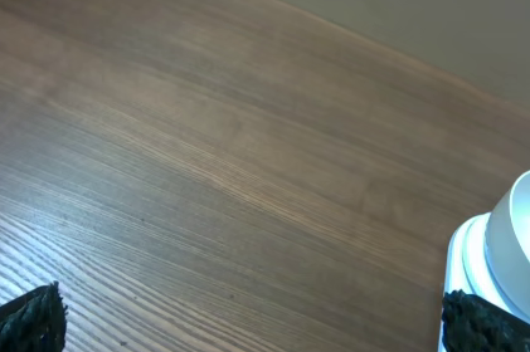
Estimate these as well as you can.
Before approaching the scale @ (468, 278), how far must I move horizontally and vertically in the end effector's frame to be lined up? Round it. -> The gripper should go 8 inches right and 8 inches down.
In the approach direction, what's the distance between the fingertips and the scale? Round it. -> Roughly 9 inches ahead of the tips.
